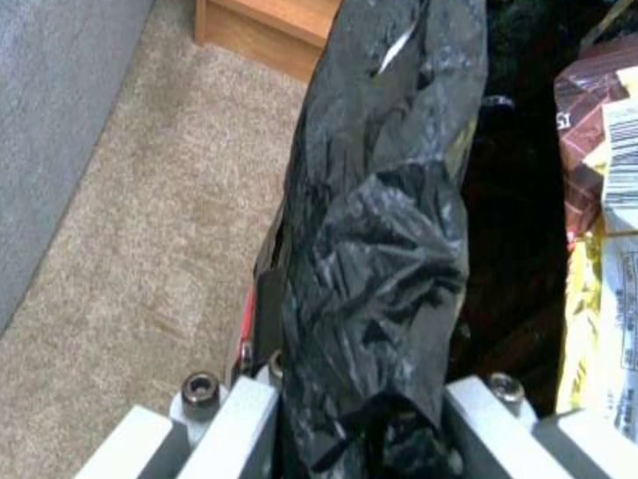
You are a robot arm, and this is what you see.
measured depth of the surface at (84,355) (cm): 38
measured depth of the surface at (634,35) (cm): 17
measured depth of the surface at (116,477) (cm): 7
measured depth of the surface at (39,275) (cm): 40
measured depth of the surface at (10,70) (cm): 30
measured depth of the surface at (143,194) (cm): 48
